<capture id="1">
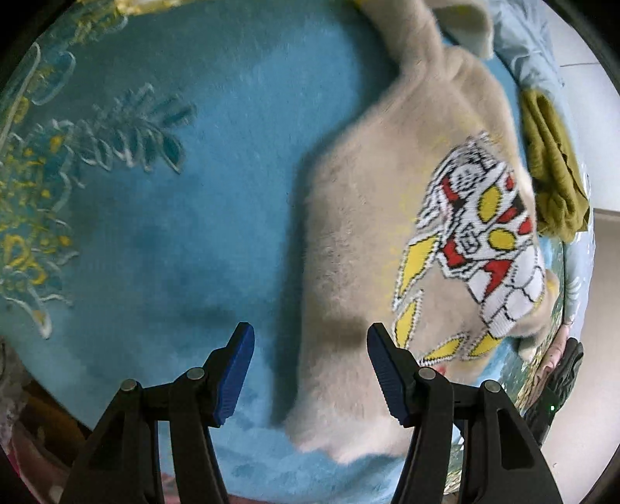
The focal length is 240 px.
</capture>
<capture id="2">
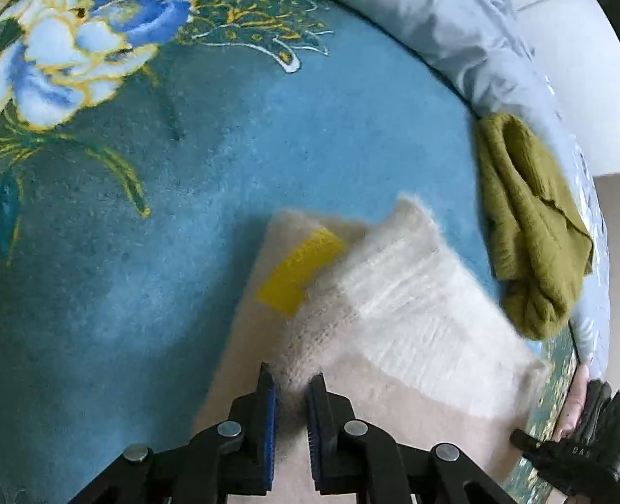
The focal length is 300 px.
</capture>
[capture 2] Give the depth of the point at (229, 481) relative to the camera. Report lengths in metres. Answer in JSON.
{"answer_m": 0.053}
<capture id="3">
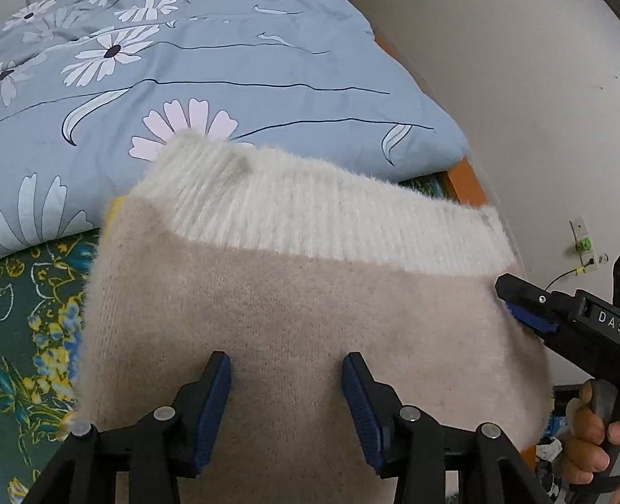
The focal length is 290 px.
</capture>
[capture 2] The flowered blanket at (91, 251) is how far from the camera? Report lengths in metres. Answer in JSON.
{"answer_m": 0.127}
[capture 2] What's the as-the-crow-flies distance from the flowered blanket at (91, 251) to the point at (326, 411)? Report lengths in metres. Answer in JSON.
{"answer_m": 0.138}
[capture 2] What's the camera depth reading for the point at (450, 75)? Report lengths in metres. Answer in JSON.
{"answer_m": 0.288}
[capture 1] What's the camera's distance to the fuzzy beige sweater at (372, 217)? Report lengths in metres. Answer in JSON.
{"answer_m": 0.139}
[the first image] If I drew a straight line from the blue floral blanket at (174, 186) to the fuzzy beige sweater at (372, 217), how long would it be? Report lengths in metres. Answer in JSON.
{"answer_m": 0.117}
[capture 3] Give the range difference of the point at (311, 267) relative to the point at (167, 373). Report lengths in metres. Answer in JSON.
{"answer_m": 0.046}
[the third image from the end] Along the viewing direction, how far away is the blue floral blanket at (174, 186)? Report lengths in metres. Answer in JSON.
{"answer_m": 0.112}
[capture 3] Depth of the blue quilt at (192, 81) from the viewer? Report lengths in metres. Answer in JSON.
{"answer_m": 0.268}
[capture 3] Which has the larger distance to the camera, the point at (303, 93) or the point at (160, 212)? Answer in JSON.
{"answer": "point at (303, 93)"}
